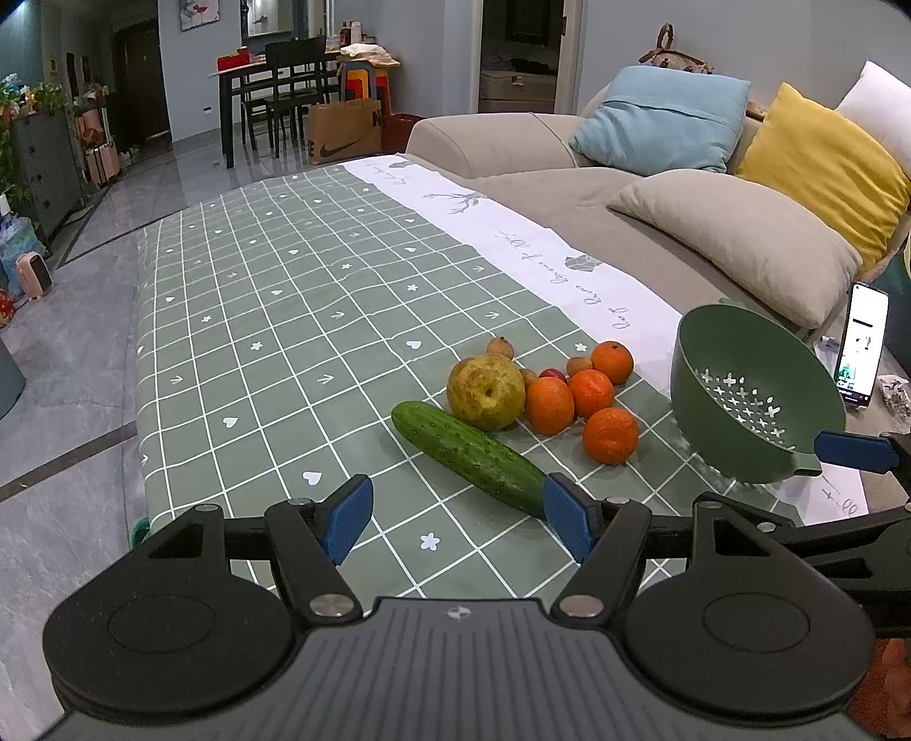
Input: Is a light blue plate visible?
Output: no
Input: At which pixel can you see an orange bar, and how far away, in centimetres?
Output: orange bar not found
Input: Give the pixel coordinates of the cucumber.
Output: (470, 457)
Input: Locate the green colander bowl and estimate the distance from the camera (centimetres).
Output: (746, 399), 39 centimetres
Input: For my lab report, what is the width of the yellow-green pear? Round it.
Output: 6 centimetres
